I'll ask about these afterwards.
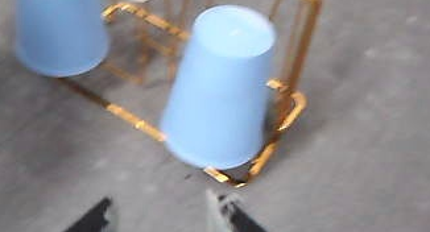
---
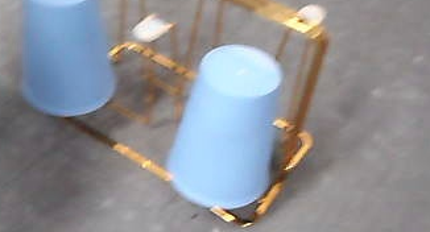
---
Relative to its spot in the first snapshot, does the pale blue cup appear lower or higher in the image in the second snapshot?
Lower
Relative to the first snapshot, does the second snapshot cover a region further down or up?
Up
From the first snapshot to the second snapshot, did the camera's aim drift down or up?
Up
